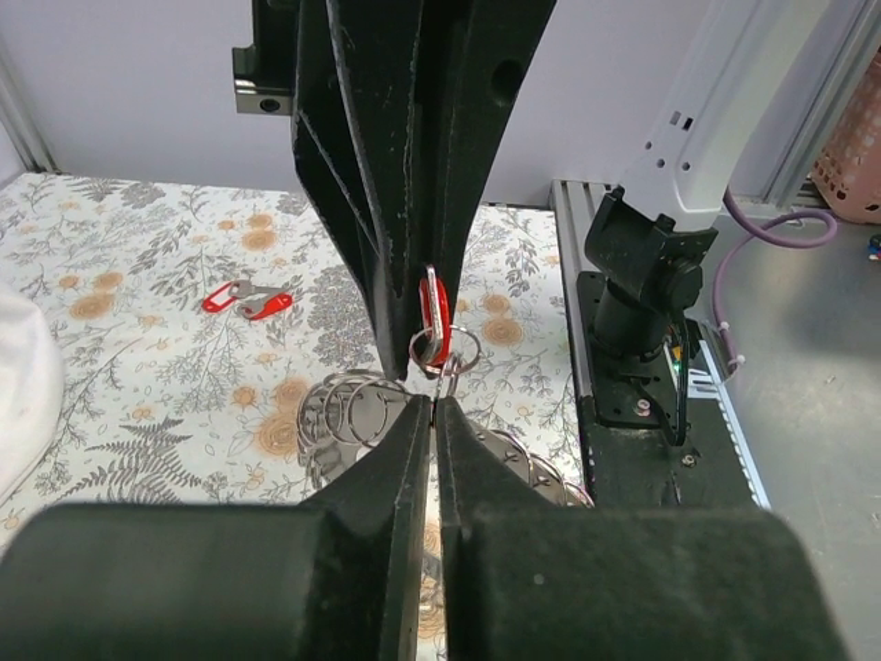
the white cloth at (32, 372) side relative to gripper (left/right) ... Left.
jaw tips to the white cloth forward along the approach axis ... 7 inches.
